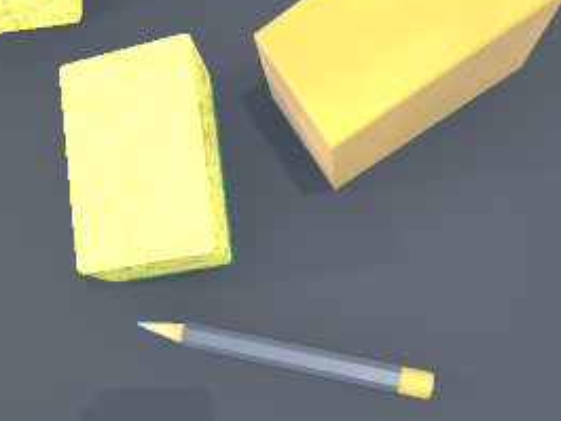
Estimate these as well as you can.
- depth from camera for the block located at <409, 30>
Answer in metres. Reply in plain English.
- The camera is 0.182m from the block located at <409, 30>.
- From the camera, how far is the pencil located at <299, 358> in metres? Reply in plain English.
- 0.191m from the camera.
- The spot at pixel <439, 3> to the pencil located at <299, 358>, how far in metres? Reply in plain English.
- About 0.131m, straight-line.
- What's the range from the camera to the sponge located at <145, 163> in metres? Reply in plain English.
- Its depth is about 0.194m.
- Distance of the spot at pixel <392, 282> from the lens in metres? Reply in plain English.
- That's 0.205m.
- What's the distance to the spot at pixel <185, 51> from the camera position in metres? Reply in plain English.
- About 0.204m.
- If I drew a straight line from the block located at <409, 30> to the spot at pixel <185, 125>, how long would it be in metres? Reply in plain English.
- About 0.083m.
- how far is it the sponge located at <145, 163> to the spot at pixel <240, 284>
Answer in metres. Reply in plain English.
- I'd say 0.063m.
